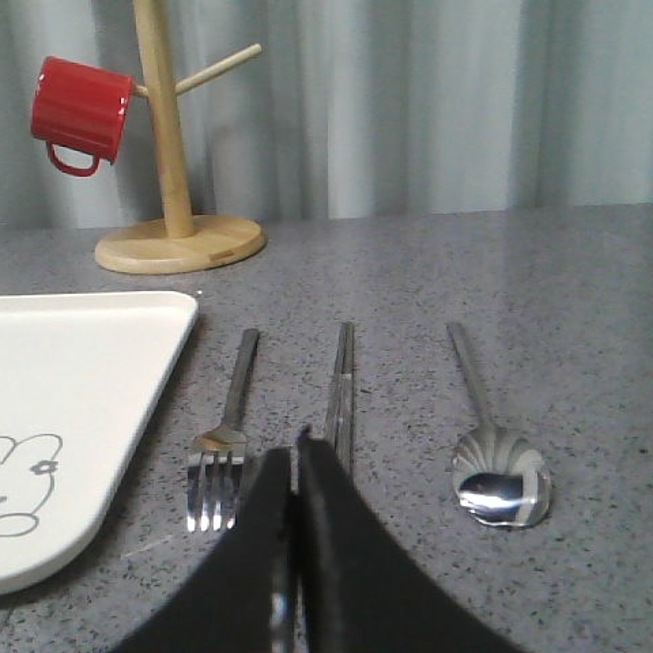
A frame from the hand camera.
Operator: For a narrow frame that holds only half the photo, left or right, which half should go in so the part of the plate near (6, 408) is included?
Robot: left
Operator: Turn this picture through a full turn: is the plate near (6, 408) then on the right or left of it?
Robot: left
Operator: In image pixels, stepping by dx = x of the slim shiny handle near (231, 418) minus x of the spoon near (501, 479) moves you which way, right or left?
Robot: left
Operator: Which way would a fan aimed from the slim shiny handle near (231, 418) at the spoon near (501, 479) push the air, left or right as seen by the camera?
Robot: right
Operator: If this image were projected onto a see-through screen, is the fork near (216, 455) on the right or left for viewers on the projector's side?
Robot: left
